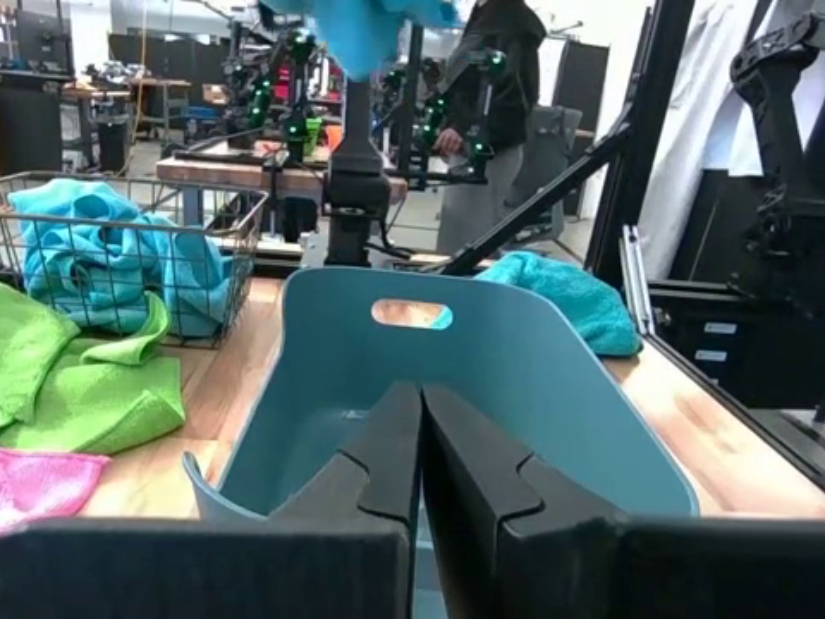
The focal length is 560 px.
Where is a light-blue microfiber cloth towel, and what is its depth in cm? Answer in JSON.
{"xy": [581, 294], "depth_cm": 62.2}
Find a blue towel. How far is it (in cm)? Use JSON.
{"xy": [91, 263], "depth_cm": 50.5}
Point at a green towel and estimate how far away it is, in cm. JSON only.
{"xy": [19, 384], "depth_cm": 41.0}
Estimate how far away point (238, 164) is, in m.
1.857
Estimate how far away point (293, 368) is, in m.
0.405
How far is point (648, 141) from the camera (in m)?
0.725
